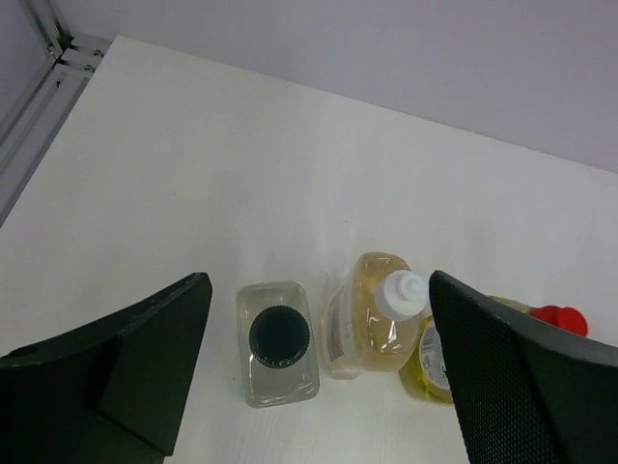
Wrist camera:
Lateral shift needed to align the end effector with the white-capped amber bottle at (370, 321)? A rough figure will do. right 0.04 meters
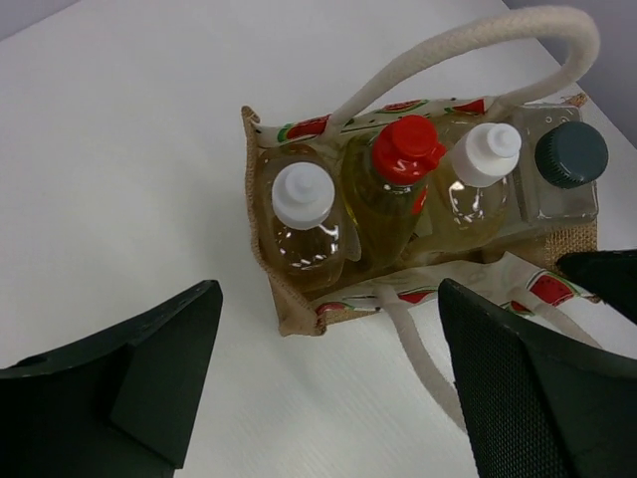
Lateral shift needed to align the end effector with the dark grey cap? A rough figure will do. right 0.13 meters
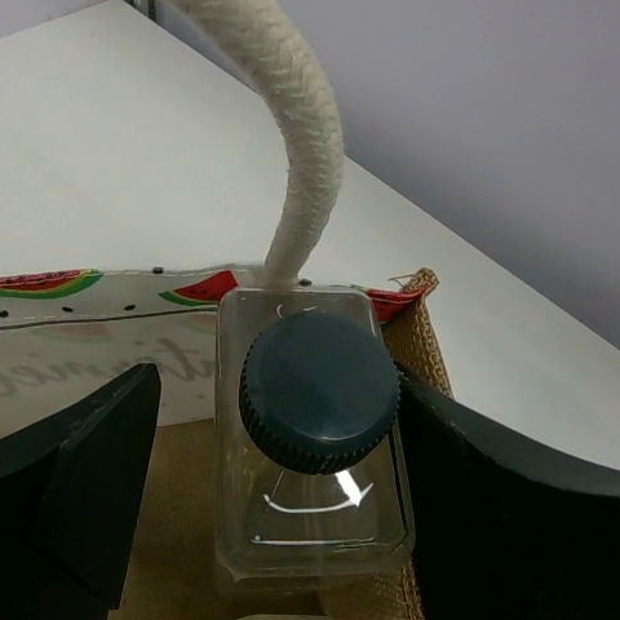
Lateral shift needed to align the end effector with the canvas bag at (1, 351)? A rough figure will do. left 0.09 meters
